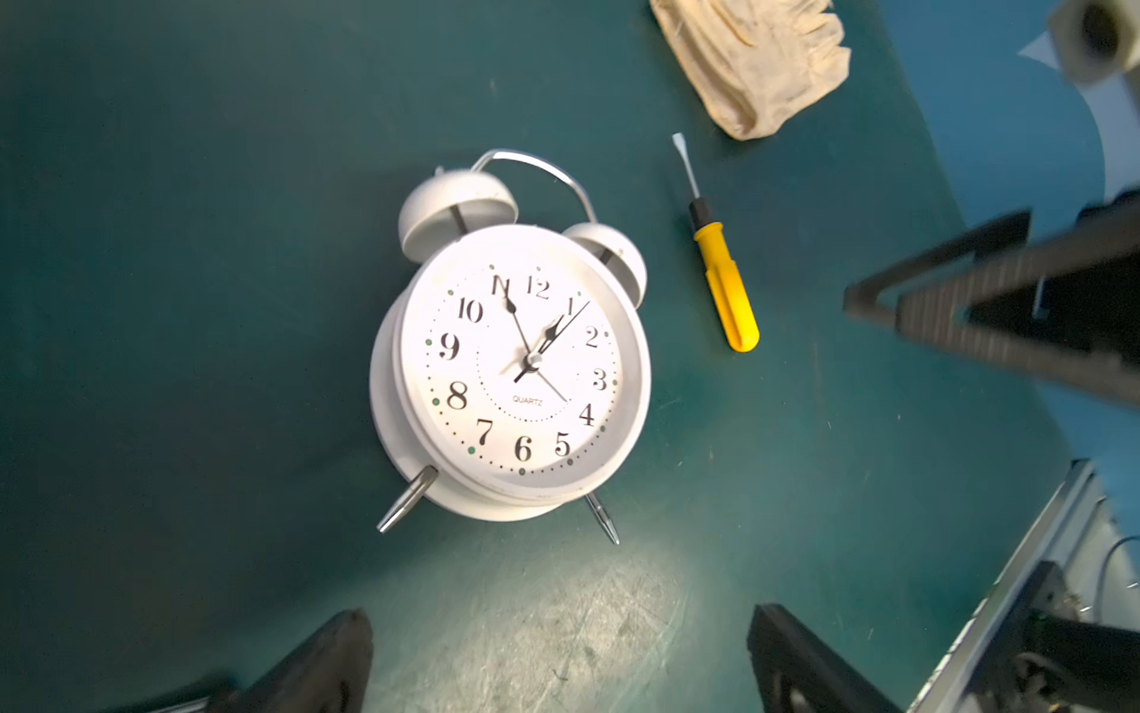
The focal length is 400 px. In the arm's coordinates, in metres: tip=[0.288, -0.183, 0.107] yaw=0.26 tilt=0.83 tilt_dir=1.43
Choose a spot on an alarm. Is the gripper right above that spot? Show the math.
Alarm: pixel (518, 371)
Where the gripper would land: (483, 560)
Offset right in the picture ≈ -0.001 m
Offset up in the picture ≈ 0.066 m
Picture right, in the arm's axes = (cos(yaw), sin(yaw)) = (cos(0.26), sin(0.26)) = (0.966, 0.257)
Picture up, in the arm's axes = (-sin(yaw), cos(yaw)) = (-0.257, 0.966)
Move = offset right · picture right + offset up · picture up = -0.001 · (0.966, 0.257) + 0.066 · (-0.257, 0.966) = (-0.018, 0.063) m
New position = tip + move = (0.288, -0.183) + (-0.018, 0.063) = (0.270, -0.120) m
Length of the move = √((-0.018)² + 0.063²) = 0.066 m
Lined up (within 0.02 m)? 0.066 ≥ 0.02, so no
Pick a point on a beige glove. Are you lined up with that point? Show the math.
Beige glove: pixel (759, 61)
Where the gripper would land: (483, 560)
Offset right in the picture ≈ 0.200 m
Offset up in the picture ≈ 0.341 m
Picture right, in the arm's axes = (cos(yaw), sin(yaw)) = (cos(0.26), sin(0.26)) = (0.966, 0.257)
Picture up, in the arm's axes = (-sin(yaw), cos(yaw)) = (-0.257, 0.966)
Move = offset right · picture right + offset up · picture up = 0.200 · (0.966, 0.257) + 0.341 · (-0.257, 0.966) = (0.106, 0.381) m
New position = tip + move = (0.288, -0.183) + (0.106, 0.381) = (0.394, 0.198) m
Length of the move = √(0.106² + 0.381²) = 0.395 m
Lined up (within 0.02 m)? 0.395 ≥ 0.02, so no
